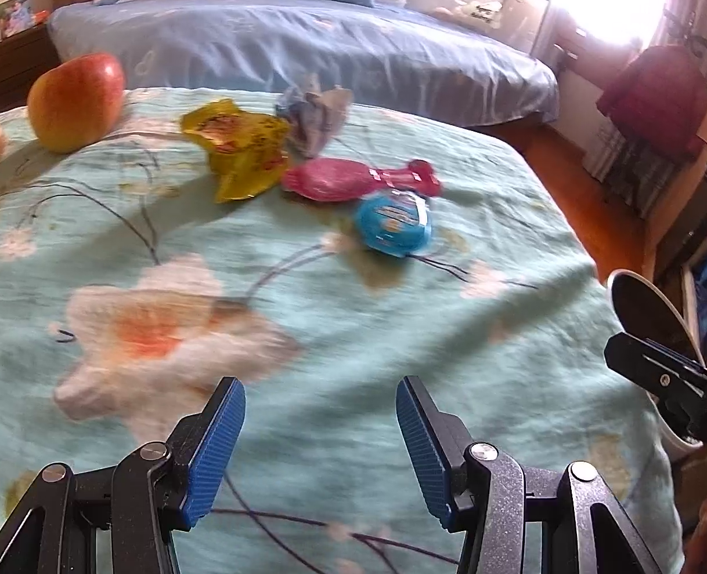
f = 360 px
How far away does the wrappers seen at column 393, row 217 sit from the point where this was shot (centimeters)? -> ~19.9 centimeters
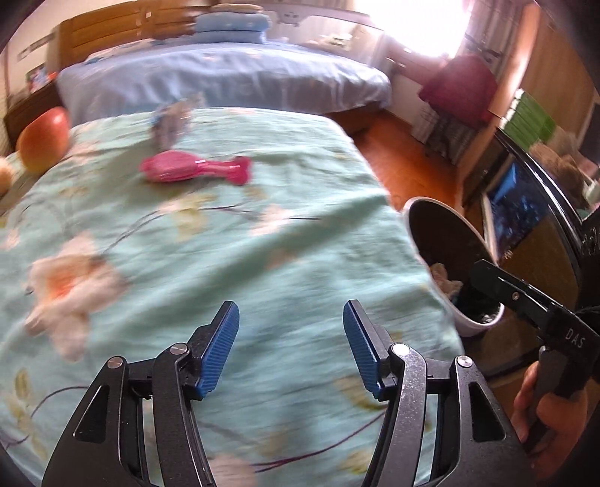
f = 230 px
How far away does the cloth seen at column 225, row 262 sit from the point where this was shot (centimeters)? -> ~14.4 centimeters
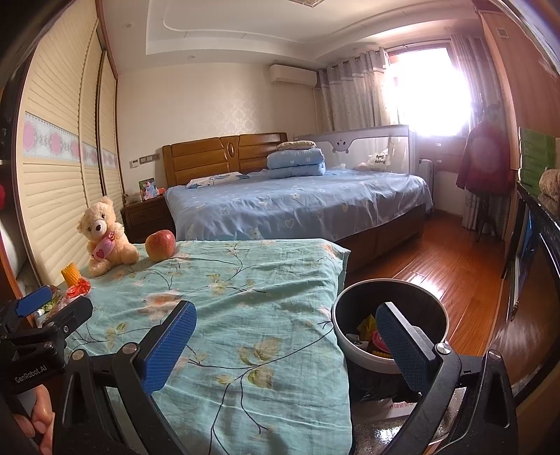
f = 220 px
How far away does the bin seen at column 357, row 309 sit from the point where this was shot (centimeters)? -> ~37.5 centimeters
